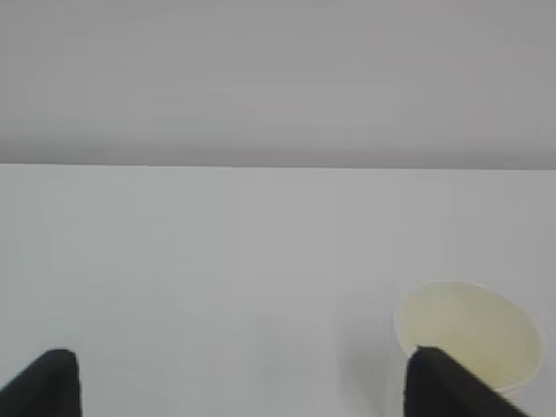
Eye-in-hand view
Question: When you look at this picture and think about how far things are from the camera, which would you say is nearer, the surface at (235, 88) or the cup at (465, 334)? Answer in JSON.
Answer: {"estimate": "cup at (465, 334)"}

